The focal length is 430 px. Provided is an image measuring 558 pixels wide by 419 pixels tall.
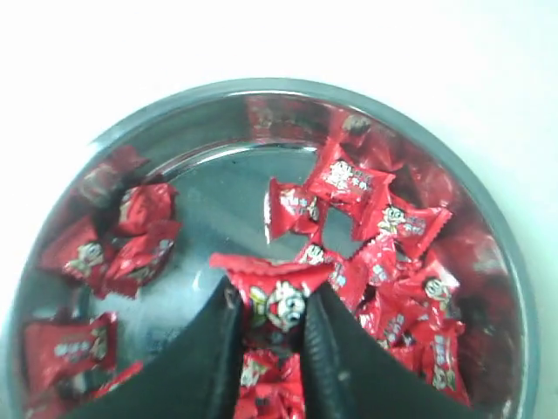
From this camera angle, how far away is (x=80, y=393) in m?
0.195

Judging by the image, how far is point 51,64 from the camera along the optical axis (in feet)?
0.757

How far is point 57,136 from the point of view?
22.5 centimetres

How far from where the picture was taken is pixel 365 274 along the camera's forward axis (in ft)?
0.687

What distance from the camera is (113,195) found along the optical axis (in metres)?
0.211

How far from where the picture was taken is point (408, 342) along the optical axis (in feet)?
0.681

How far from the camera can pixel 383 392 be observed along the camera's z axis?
2.60 inches

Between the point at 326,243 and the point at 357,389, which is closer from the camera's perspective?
the point at 357,389

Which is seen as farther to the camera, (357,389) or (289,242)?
(289,242)

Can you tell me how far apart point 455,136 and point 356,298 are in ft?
0.360

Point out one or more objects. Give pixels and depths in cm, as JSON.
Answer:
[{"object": "steel bowl", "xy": [288, 87], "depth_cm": 19.8}]

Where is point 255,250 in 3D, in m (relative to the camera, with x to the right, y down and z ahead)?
(-0.012, 0.030, 0.222)

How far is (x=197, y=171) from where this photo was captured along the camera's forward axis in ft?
0.740

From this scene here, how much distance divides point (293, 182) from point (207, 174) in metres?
0.046

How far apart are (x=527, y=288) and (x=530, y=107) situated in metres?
0.112

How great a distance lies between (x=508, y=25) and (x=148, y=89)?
21.1 cm

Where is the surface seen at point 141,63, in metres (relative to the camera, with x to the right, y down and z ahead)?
(-0.074, -0.070, 0.235)

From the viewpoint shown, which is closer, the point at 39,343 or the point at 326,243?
the point at 39,343
